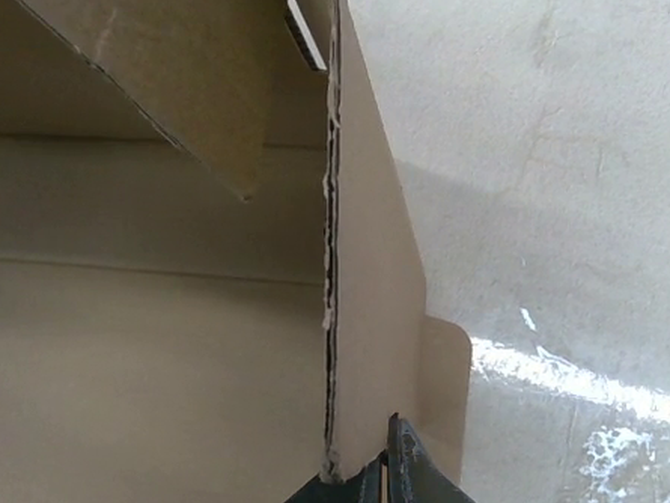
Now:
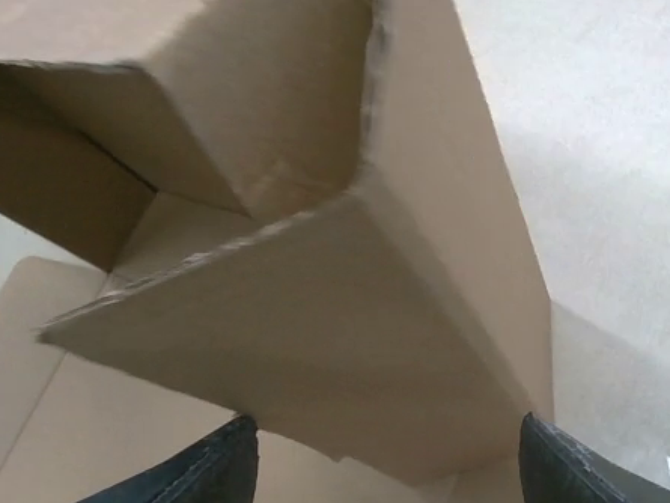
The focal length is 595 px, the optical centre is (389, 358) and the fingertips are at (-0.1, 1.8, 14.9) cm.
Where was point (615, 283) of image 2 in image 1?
[443, 155]
